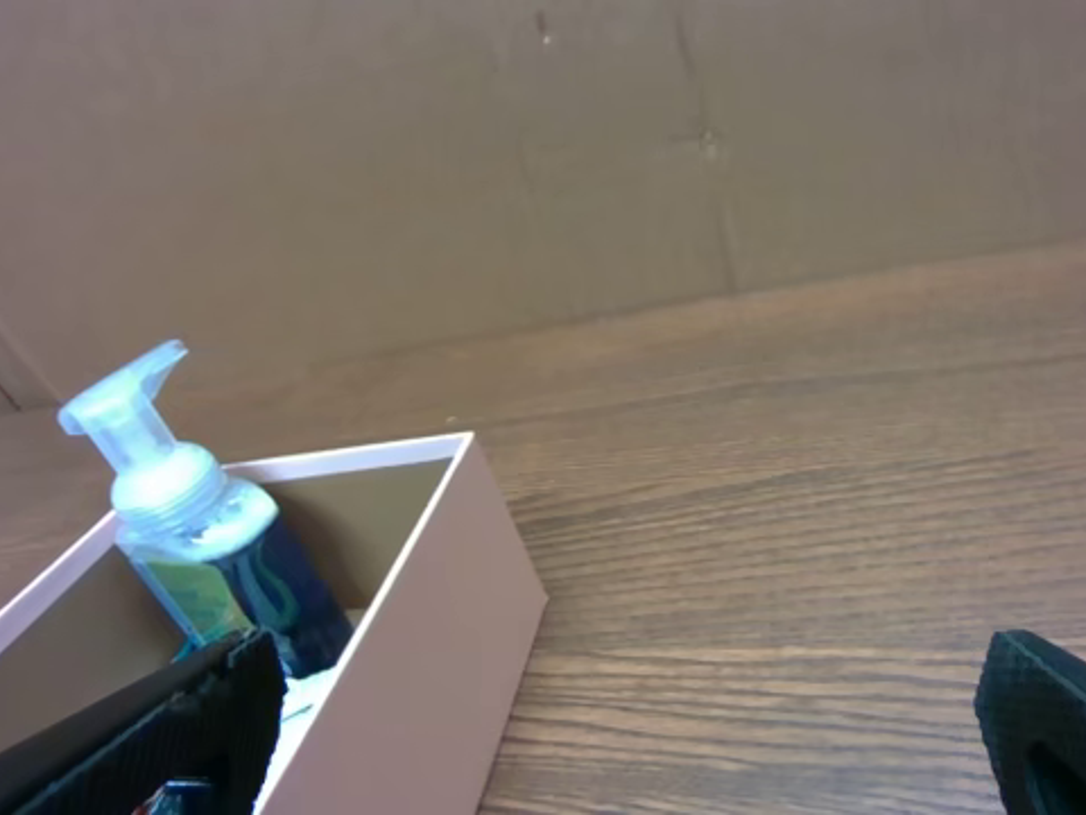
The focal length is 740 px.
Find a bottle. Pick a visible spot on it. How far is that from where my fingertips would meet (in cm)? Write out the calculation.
Where the fingertips would meet: at (618, 674), depth ≈ 9.5 cm
Bottle: at (207, 542), depth ≈ 30.7 cm
Ahead = object depth − fingertip depth = 30.7 − 9.5 = 21.2 cm
Right of the fingertips ≈ -17.3 cm
Down from the fingertips ≈ 2.3 cm
Distance = √(ahead² + right² + down²) = √(21.2² + (-17.3)² + 2.3²) = 27.5 cm
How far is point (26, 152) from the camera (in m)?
0.686
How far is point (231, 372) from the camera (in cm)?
79.2
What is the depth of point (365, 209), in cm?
65.6
